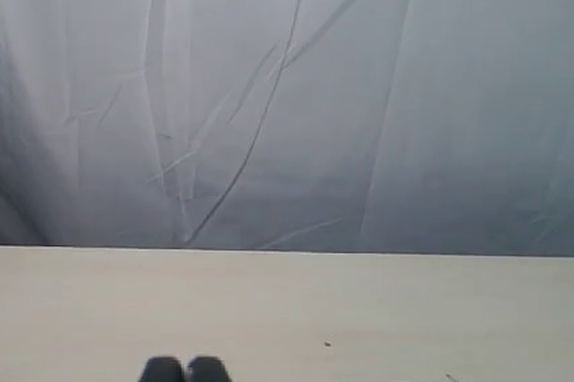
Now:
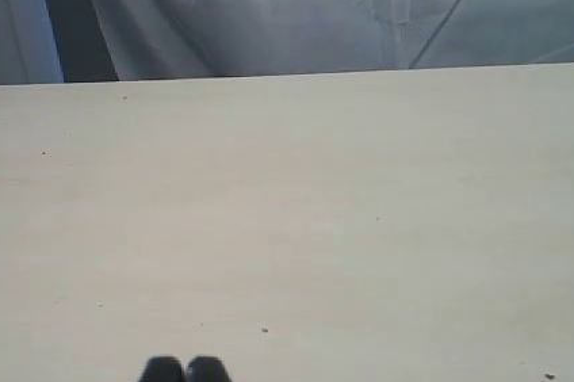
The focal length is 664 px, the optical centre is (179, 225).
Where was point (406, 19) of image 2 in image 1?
[190, 197]
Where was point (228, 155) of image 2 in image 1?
[35, 333]
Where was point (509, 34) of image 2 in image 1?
[268, 216]
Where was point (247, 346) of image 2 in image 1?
out of view
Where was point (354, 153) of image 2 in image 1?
[143, 335]
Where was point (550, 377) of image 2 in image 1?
out of view
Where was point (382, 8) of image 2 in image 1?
[171, 187]
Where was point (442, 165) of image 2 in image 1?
[211, 349]
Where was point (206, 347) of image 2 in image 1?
out of view
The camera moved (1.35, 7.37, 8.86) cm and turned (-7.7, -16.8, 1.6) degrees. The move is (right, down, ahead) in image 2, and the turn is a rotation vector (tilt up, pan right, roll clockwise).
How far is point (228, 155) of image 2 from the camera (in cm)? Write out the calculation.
Same point in image 1: (35, 333)
Lens distortion: small
With the camera's turn undone = (35, 333) rotated by (7.7, 16.8, -1.6) degrees = (235, 242)
Disparity in y = 242 - 155 = 87 px
Pixels from centre = 242 - 225 = 17 px
Depth = (focal length × move down - pixels from centre × move ahead) / disparity = (664 × 7.37 - 17 × 8.86) / 87 = (4893.68 - 150.62) / 87 = 4743.06 / 87 = 54.5 cm
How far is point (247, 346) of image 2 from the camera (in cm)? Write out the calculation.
Same point in image 1: out of view, so can't triangulate
Estimated depth ≈ 36.3 cm
